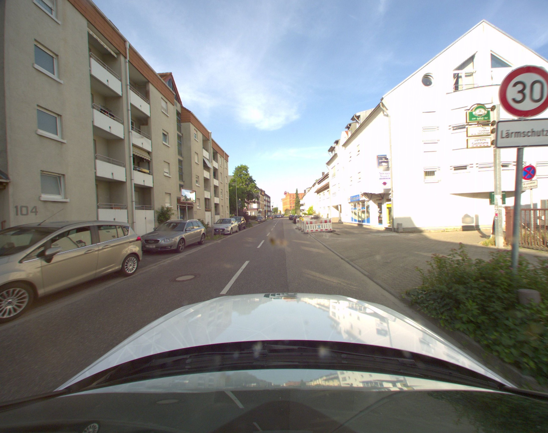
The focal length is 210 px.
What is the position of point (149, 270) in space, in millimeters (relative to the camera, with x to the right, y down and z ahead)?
(-4041, 1728, 6471)

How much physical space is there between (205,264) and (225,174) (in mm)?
32604

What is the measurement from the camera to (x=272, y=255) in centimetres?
802

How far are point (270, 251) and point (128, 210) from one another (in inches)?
431

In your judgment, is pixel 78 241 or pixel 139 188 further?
pixel 139 188

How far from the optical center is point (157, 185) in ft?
55.6

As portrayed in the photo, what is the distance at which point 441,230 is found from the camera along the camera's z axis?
44.9 ft

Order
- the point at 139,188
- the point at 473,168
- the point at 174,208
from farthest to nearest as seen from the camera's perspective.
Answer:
the point at 174,208, the point at 139,188, the point at 473,168

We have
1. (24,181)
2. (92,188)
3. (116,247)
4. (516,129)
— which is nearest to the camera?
(516,129)

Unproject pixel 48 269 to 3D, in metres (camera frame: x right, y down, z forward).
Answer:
(-4.26, 1.00, 3.80)

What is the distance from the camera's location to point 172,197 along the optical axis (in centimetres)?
1918

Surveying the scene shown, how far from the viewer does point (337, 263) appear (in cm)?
647

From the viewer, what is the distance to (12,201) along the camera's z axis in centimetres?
781

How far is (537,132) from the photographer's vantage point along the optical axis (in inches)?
94.7

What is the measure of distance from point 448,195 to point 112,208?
2188cm

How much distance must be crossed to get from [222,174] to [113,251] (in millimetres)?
32014

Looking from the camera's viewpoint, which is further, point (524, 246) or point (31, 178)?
point (31, 178)

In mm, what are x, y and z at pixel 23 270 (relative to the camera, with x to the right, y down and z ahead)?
(-4329, 919, 3490)

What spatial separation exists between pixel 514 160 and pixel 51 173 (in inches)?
1024

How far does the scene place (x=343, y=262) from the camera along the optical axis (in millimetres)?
6596

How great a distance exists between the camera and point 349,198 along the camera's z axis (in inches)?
912

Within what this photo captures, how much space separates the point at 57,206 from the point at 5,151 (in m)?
2.55

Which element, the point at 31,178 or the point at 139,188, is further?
the point at 139,188
